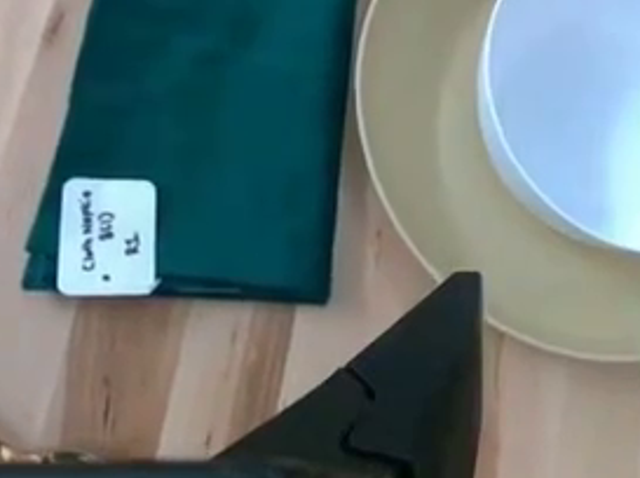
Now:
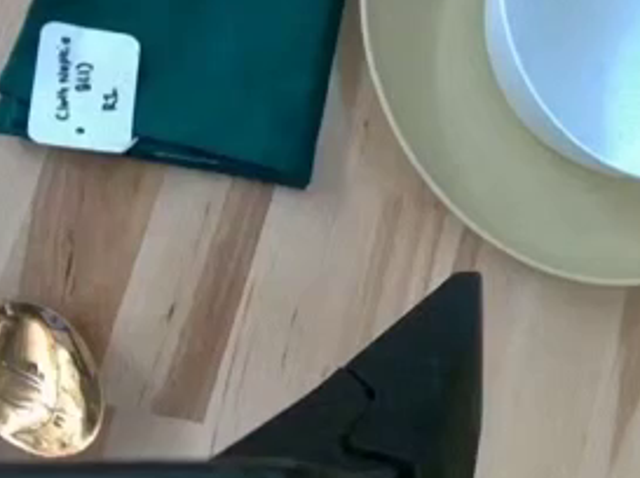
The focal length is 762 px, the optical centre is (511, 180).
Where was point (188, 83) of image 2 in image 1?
[204, 218]
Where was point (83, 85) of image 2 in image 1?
[106, 234]
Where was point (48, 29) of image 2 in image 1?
[69, 185]
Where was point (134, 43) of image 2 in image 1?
[151, 187]
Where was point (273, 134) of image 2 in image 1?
[289, 256]
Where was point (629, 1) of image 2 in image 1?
[618, 79]
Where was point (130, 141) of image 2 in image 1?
[154, 282]
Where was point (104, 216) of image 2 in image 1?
[136, 356]
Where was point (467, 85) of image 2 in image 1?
[471, 183]
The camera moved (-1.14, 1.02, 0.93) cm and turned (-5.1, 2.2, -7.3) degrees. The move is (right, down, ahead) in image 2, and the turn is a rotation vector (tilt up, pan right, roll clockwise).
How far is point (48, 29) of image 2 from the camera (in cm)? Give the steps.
In image 1: (69, 185)
Lens distortion: too large to triangulate
Depth ≈ 29.4 cm
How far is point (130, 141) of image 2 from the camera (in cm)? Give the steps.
In image 1: (154, 282)
Lens distortion: small
Without the rotation = (154, 282) rotated by (5.1, -2.2, 7.3) degrees = (114, 167)
Disparity in y = 167 - 141 = 26 px
Pixels from centre = 167 - 180 = -13 px
Depth = (focal length · move down - pixels from centre · move ahead) / disparity = (762 · 1.02 - (-13) · 0.93) / 26 = (777.24 - (-12.09)) / 26 = 789.33 / 26 = 30.4 cm
